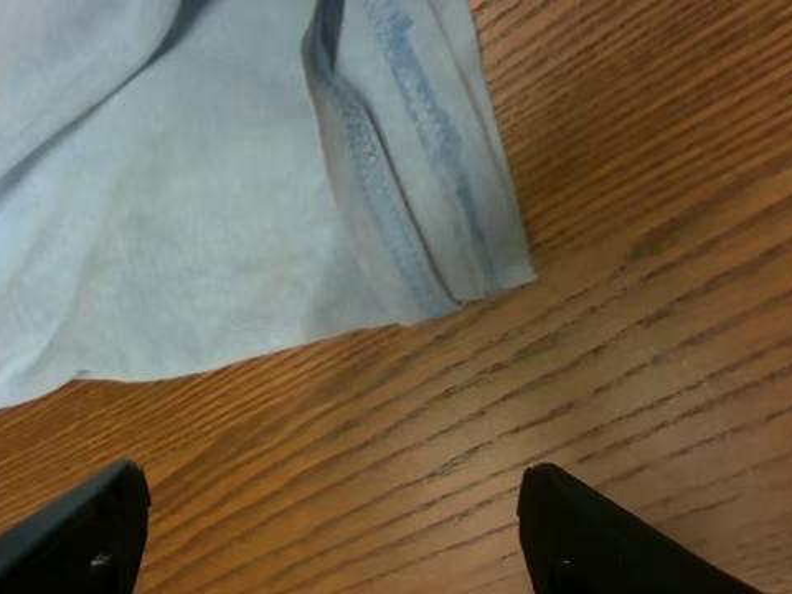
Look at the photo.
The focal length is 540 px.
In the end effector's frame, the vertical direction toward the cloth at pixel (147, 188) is up.
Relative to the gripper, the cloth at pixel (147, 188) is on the left.
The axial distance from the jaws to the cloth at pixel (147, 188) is 0.097 m.
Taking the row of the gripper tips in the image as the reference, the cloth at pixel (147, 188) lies above it.
